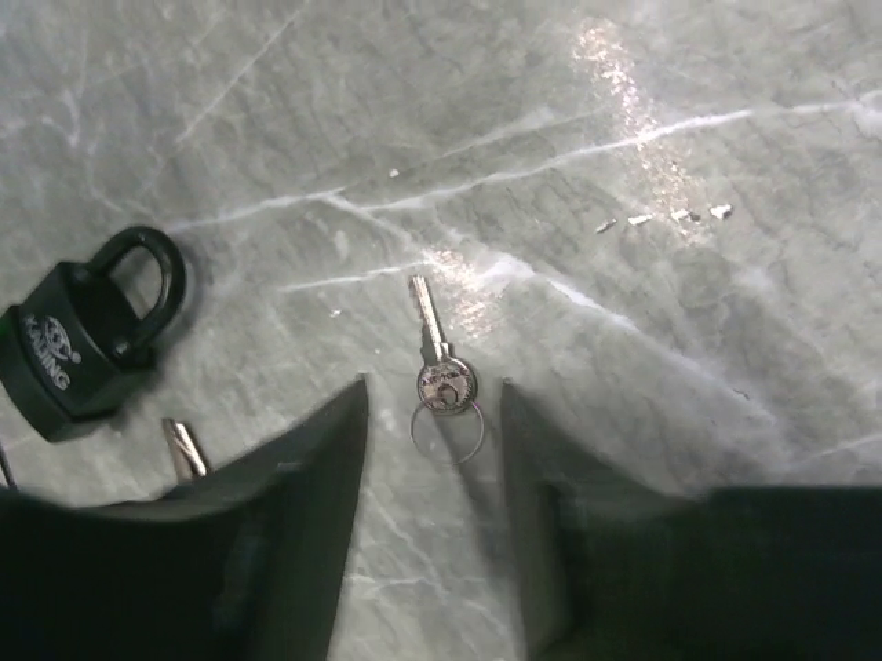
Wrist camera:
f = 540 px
Locate a silver key and estimate the distance from the camera (cm). Not visible? Then just say 'skip'.

433,324, 16.9 centimetres

if the hand moves 1.7 centimetres straight ahead, does it still fall short of the brass padlock at 139,372
(yes/no)
Not visible? Then just say 'skip'.

skip

